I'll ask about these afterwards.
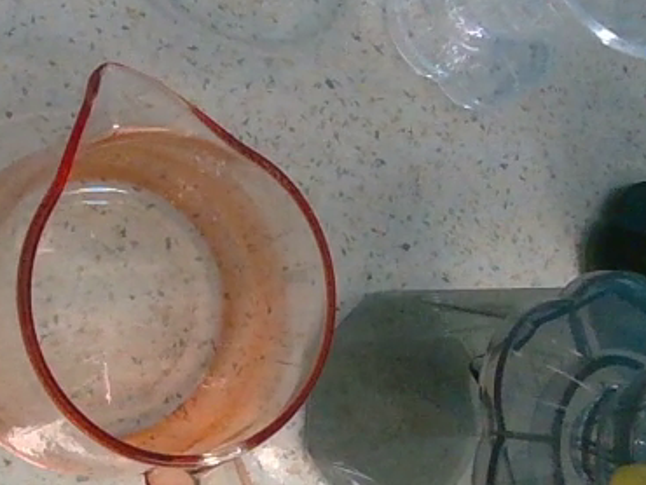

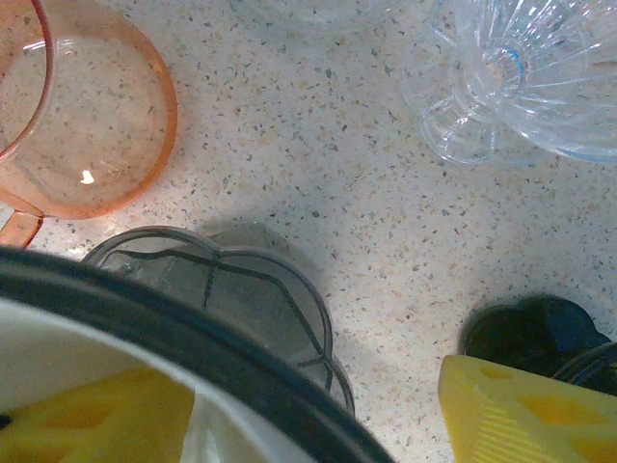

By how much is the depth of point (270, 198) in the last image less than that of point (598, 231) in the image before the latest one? 14.8 cm
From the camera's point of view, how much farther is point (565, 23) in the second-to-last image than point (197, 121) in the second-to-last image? 8.6 cm
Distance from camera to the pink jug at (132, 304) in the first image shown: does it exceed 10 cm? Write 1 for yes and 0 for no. 1
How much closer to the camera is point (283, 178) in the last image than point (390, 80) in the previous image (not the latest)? 9.4 cm
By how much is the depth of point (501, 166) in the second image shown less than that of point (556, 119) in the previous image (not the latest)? 14.2 cm
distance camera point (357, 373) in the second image 21.3 cm
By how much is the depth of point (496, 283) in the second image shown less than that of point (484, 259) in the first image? 10.1 cm
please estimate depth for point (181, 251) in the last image 10.8 cm
